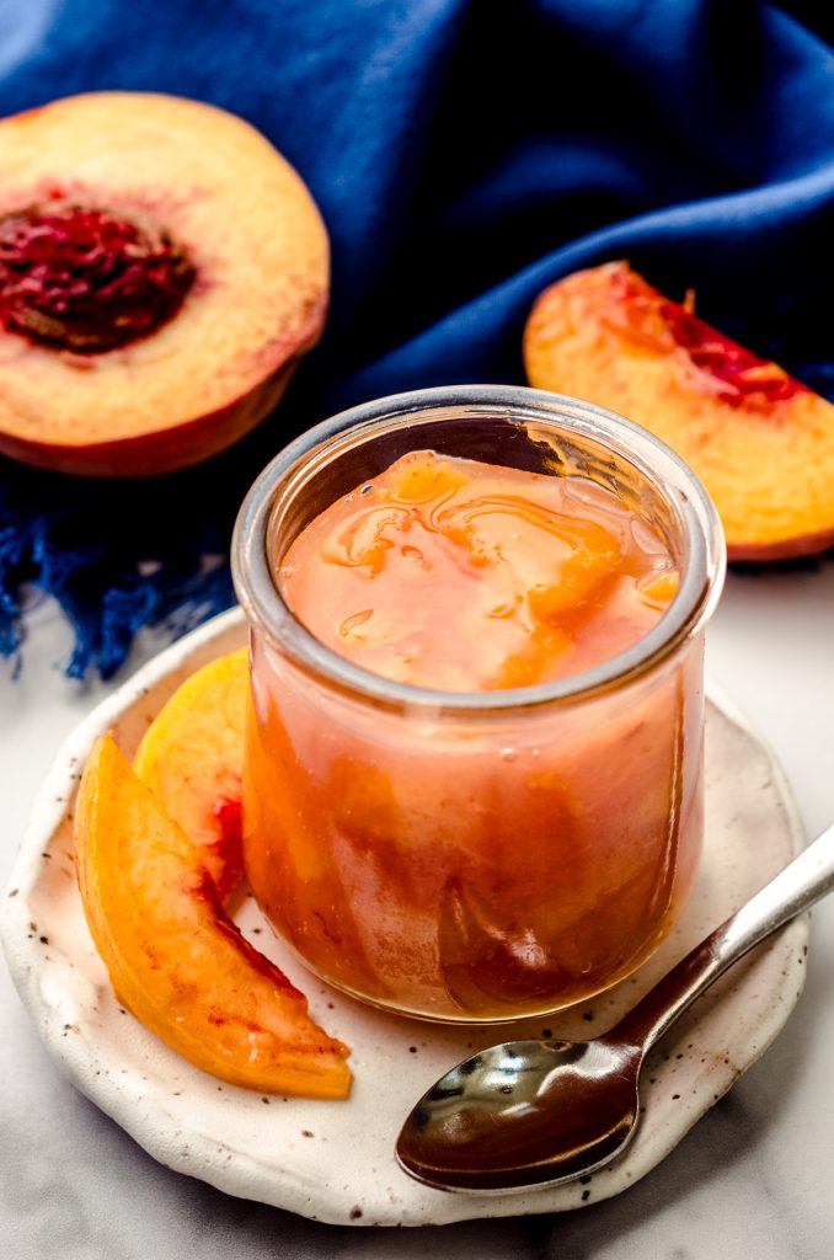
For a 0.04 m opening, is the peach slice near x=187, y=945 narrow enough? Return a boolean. True
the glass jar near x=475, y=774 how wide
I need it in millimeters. About 67 mm, judging by the image.
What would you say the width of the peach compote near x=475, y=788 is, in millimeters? roughly 67 mm
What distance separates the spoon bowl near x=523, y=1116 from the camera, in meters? Estimated at 0.312 m.
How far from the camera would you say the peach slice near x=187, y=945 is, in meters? About 0.323 m.
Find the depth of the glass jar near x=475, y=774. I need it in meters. 0.296 m from the camera.
